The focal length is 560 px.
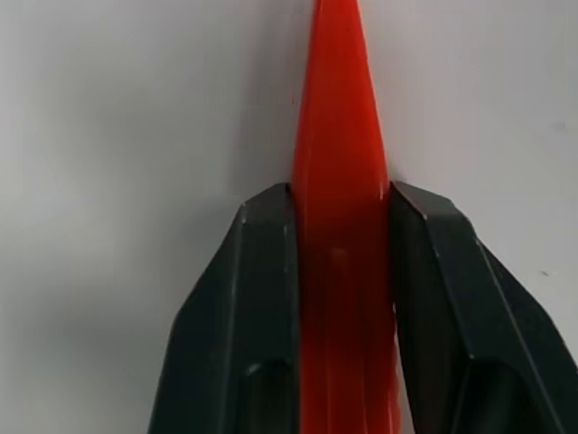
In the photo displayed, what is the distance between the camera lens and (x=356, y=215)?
87mm

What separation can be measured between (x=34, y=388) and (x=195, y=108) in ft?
0.20

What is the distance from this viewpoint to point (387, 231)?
0.09m

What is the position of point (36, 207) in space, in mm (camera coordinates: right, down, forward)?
(-49, -2, 108)

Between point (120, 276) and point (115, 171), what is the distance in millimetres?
20

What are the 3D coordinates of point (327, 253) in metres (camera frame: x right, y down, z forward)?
(0.006, 0.006, 0.087)

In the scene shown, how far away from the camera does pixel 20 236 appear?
0.11 meters

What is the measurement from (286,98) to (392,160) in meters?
0.02

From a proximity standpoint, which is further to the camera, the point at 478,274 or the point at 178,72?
the point at 178,72

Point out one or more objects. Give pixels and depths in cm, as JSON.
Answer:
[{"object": "slim orange screwdriver", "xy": [341, 187], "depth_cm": 8.8}]

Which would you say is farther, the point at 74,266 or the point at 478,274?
the point at 74,266

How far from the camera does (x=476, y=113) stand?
103 mm

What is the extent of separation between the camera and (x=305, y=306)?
8.7 cm

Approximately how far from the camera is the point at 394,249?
8.7cm

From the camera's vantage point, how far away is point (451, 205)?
0.274ft

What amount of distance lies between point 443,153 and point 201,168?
0.148 feet

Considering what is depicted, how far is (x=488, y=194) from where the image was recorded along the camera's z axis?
10.2 centimetres
